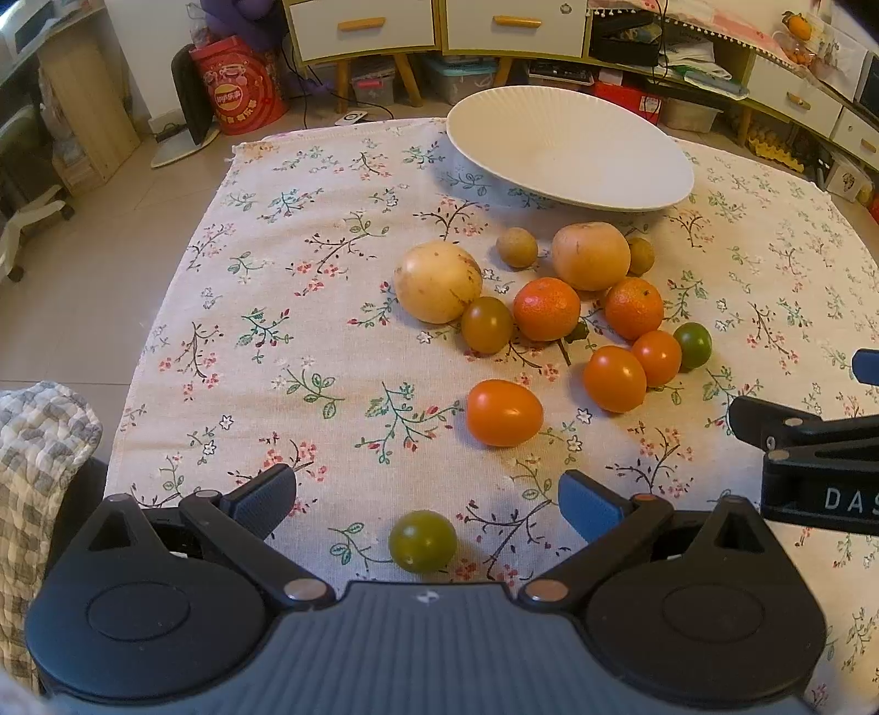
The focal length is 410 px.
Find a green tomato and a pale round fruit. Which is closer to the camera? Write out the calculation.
Green tomato: at (422, 542), depth ≈ 16.2 cm
Pale round fruit: at (438, 279), depth ≈ 21.8 cm
Compare the depths: 16.2 < 21.8
Closer: green tomato
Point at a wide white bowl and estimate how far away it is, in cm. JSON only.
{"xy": [572, 147], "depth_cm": 32.4}
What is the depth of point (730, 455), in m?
0.187
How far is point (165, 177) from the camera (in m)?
1.001
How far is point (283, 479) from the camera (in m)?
0.134
